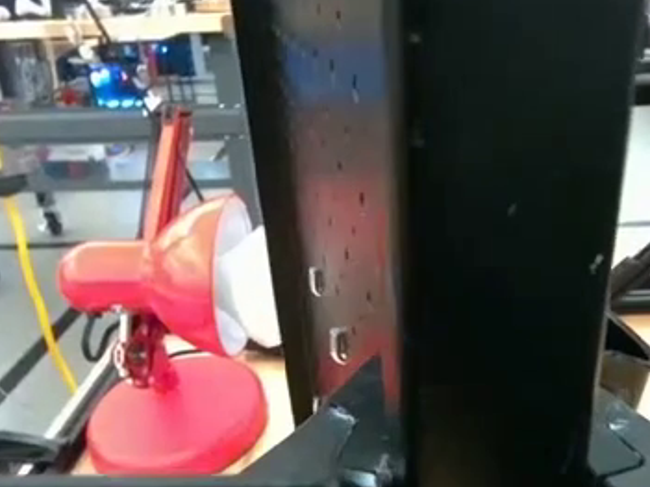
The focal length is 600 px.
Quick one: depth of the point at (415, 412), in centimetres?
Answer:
Around 6.2 cm.
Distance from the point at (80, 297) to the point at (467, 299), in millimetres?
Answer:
Around 408 mm.
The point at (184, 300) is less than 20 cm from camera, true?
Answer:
No.
